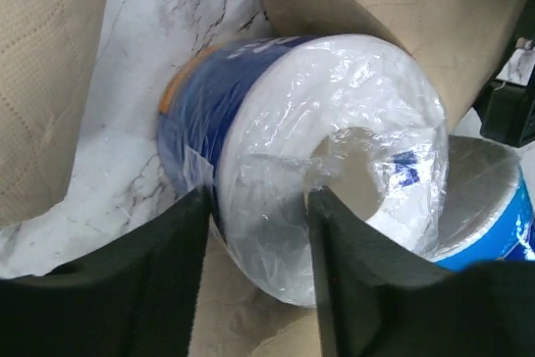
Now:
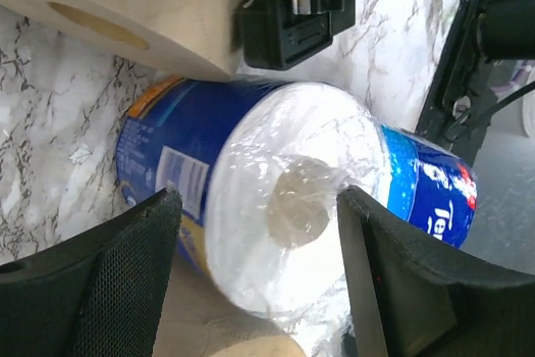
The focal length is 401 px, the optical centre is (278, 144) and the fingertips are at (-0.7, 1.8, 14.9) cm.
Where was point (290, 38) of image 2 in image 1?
[531, 123]
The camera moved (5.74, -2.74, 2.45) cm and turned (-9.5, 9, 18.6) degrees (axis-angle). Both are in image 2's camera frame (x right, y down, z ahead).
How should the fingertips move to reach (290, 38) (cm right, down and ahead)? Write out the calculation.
Same point in image 1: (531, 123)
Lens distortion: small
With the camera's turn undone = (531, 123) rotated by (9.5, -9, -18.6) degrees = (430, -7)
Shift in x = 430 − 290 = 140 px
Pixels from centre = 430 − 278 = 152 px
Depth = (focal length × move right − pixels from centre × move ahead) / shift = (401 × 5.74 − 152 × 2.45) / 140 = (2301.74 − 372.4) / 140 = 1929.34 / 140 = 13.8 cm
Right of the camera = (x − centre x) × depth / focal length = (290 − 278) × 13.8 / 401 = 0.4 cm
Down from the camera = (y − centre y) × depth / focal length = (38 − 144) × 13.8 / 401 = -3.6 cm
Offset = (right, down, depth) − fingertips = (0.4, -3.6, 13.8) − (-0.7, 1.8, 14.9) = (1.1, -5.4, -1.1) cm
Between the fingers? no
